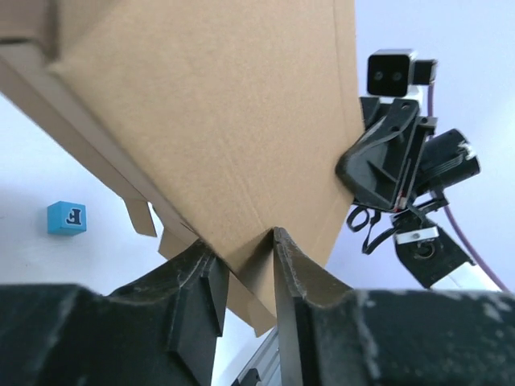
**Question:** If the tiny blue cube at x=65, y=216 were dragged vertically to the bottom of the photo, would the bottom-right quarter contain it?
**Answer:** No.

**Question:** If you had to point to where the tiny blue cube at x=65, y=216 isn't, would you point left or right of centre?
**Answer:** Right.

